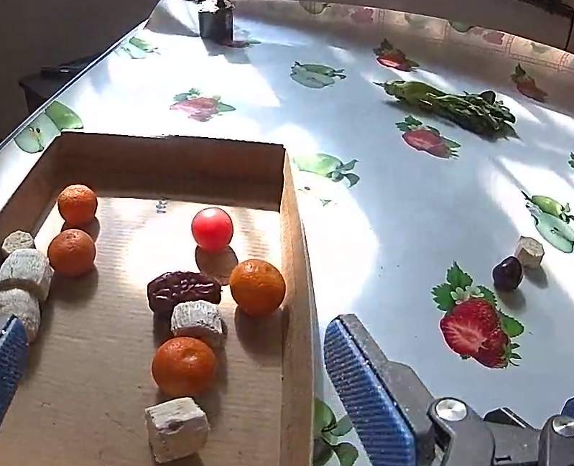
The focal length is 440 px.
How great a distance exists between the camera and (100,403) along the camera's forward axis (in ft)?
0.70

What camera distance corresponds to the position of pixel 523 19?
47.57 inches

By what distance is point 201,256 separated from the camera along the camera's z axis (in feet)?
1.00

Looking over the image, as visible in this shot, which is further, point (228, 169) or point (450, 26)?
point (450, 26)

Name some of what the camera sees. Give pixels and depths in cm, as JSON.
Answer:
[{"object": "cube-shaped chunk", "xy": [176, 429], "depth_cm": 18.5}, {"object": "shallow cardboard tray", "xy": [291, 217], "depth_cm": 31.9}]

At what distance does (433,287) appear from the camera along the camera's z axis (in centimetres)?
32.0

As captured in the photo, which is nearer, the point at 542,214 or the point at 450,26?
the point at 542,214

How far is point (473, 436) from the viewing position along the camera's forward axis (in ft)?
0.25

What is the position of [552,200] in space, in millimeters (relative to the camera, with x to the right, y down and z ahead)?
(307, -28, 437)

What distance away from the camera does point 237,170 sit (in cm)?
37.1

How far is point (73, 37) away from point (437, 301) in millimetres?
1501

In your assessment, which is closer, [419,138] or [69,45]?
[419,138]

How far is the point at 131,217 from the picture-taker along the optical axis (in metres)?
0.33

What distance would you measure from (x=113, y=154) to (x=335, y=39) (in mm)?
496

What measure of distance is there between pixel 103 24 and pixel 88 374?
4.640 ft

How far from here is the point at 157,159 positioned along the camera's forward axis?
359 millimetres

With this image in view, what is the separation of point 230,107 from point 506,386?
398 millimetres

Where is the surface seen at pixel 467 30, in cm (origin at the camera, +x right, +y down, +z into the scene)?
(33.8, -33.8, 67.9)
